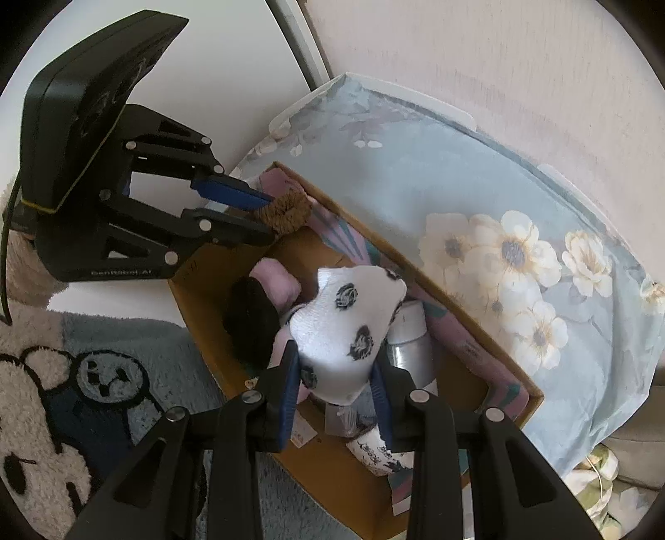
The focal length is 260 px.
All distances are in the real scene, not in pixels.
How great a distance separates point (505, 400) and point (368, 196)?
10.35 inches

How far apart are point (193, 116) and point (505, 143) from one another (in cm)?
48.9

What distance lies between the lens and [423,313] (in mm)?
184

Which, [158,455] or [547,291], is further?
[547,291]

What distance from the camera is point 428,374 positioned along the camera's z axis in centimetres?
18.0

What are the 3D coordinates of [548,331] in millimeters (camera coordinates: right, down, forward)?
(227, 50, 190)

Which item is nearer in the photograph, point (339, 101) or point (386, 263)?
point (386, 263)

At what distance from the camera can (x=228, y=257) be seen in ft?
0.869

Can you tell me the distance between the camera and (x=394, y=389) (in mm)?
83

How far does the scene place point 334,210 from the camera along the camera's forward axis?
0.652 feet

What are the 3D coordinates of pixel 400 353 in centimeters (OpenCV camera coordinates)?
(5.0, 5.1, 17.4)

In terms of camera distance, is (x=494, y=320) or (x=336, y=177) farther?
(x=336, y=177)

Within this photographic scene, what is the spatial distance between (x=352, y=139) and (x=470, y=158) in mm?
172

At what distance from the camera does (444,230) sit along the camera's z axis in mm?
257

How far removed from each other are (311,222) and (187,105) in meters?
0.320

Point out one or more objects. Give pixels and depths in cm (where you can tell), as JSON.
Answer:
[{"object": "blue floral cloth", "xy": [477, 207], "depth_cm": 25.2}, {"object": "shaggy panda rug", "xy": [83, 374]}, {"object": "box", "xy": [415, 286], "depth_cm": 17.4}, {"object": "silver can", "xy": [410, 344], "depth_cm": 17.4}]

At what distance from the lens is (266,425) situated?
67 mm

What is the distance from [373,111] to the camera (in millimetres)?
345
